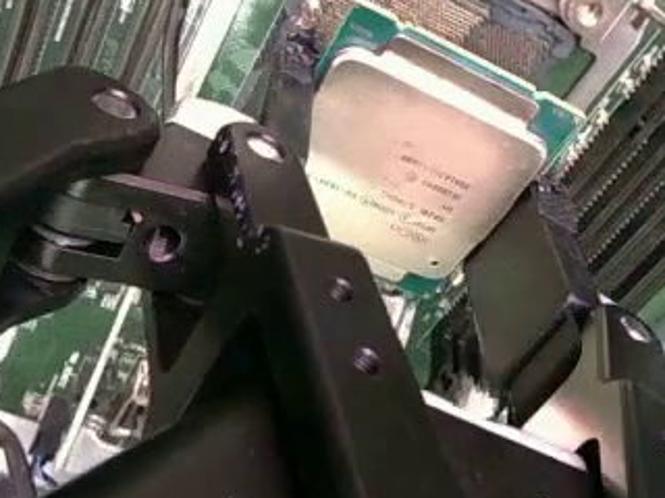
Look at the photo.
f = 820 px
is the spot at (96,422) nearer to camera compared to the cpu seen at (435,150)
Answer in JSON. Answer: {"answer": false}
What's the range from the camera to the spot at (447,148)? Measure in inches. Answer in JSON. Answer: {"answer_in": 5.6}
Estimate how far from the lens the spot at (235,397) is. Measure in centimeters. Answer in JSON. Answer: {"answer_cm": 8.0}
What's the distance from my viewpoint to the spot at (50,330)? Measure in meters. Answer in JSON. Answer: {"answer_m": 0.215}
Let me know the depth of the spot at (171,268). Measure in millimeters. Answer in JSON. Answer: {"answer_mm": 108}
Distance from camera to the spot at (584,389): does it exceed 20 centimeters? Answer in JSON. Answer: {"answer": false}
